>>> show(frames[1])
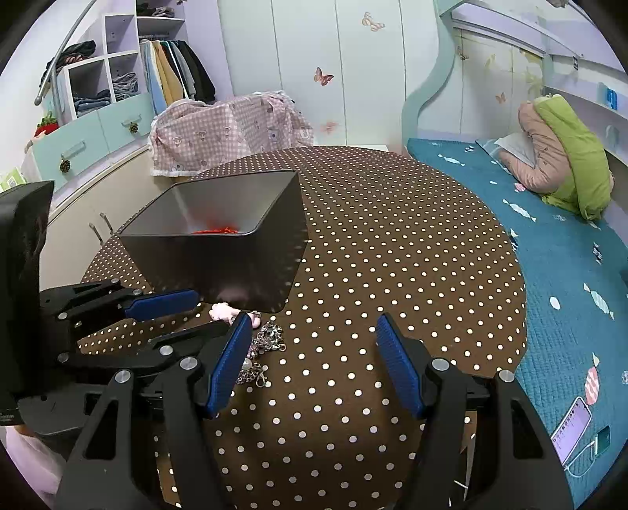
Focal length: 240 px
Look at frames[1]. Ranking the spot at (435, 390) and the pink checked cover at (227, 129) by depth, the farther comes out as the pink checked cover at (227, 129).
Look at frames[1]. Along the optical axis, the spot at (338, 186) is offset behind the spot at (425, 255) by 12 centimetres.
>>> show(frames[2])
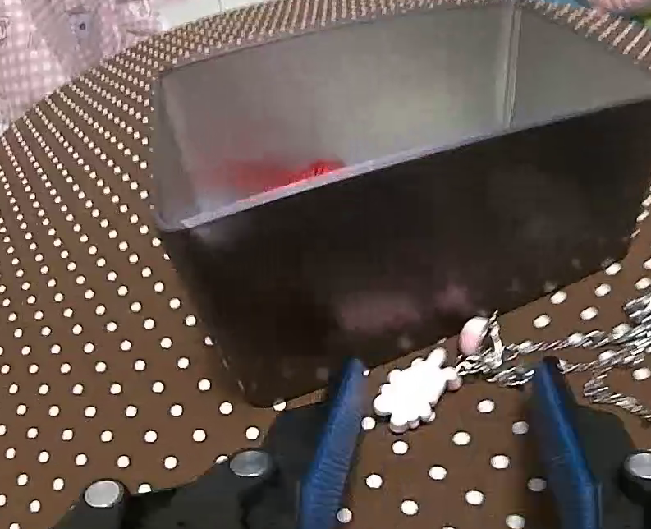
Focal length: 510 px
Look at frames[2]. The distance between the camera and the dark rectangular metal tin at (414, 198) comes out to 11 centimetres.
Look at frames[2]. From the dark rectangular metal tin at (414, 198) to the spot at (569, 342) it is 7 centimetres.
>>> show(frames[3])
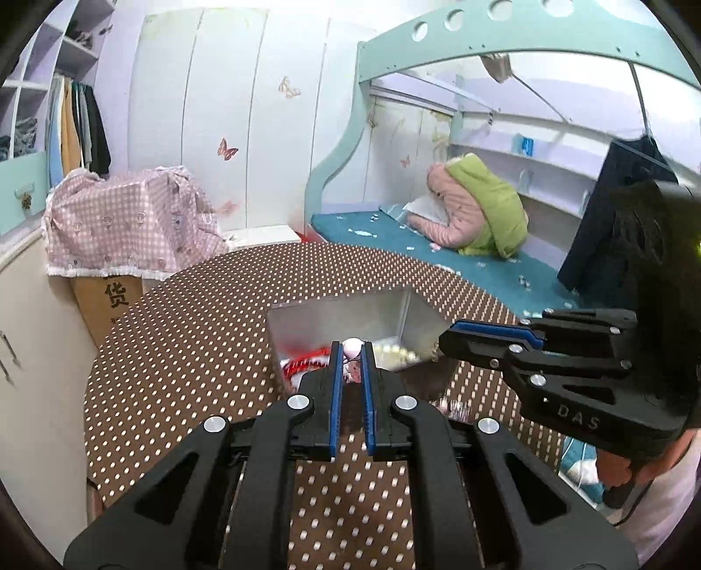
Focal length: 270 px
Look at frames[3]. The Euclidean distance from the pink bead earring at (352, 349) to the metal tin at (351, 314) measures 12 centimetres.
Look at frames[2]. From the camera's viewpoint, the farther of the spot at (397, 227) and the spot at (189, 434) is the spot at (189, 434).
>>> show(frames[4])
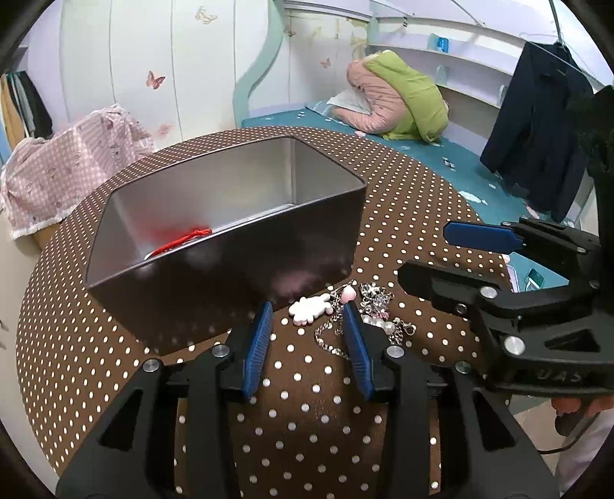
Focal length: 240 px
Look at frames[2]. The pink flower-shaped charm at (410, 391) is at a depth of 13 centimetres.
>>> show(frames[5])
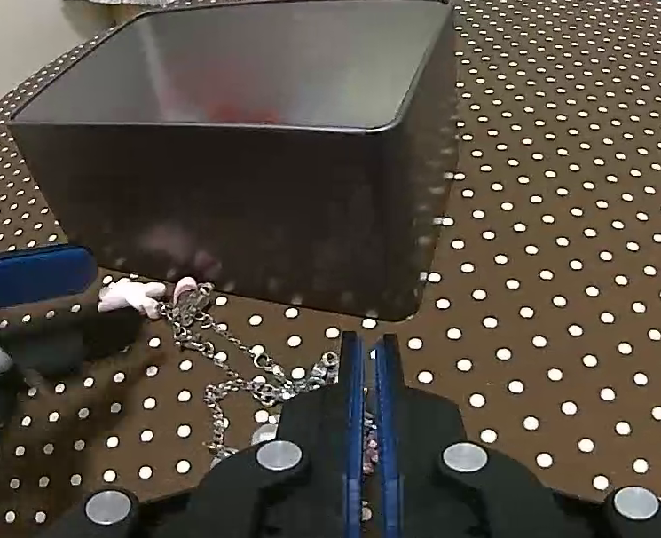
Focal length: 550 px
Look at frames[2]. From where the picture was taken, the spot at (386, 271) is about 12 centimetres away.
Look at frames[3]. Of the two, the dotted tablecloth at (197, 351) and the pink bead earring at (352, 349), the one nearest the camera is the pink bead earring.
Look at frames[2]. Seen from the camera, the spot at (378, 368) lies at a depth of 15 centimetres.
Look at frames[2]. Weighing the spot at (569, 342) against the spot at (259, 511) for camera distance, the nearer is the spot at (259, 511).
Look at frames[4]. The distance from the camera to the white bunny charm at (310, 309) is 13 centimetres.
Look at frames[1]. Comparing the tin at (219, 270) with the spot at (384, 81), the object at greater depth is the spot at (384, 81).
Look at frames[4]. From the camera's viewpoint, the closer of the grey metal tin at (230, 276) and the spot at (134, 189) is the grey metal tin at (230, 276).
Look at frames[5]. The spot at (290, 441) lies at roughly 9 centimetres from the camera.
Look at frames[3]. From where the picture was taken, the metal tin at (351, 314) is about 25 centimetres away.
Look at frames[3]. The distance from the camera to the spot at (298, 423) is 7 centimetres.
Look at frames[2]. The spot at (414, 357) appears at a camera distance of 15 centimetres.
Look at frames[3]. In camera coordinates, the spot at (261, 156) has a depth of 139 centimetres.
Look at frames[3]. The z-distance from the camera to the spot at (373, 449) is 7 centimetres.
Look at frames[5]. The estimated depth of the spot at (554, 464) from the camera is 13 centimetres.
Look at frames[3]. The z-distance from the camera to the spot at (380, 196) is 184 centimetres.
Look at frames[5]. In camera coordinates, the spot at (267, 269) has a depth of 17 centimetres.
